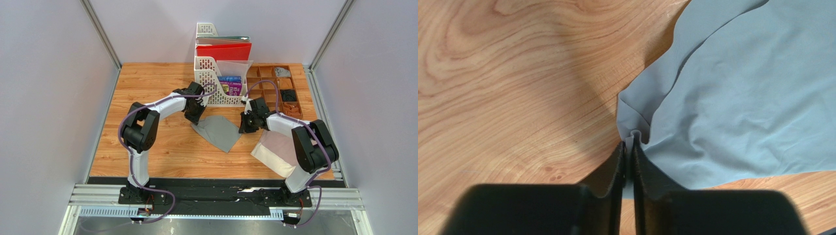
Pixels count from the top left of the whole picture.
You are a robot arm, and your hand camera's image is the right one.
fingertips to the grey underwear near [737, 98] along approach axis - 2.4 cm
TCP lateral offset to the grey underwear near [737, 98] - right: 7.4 cm
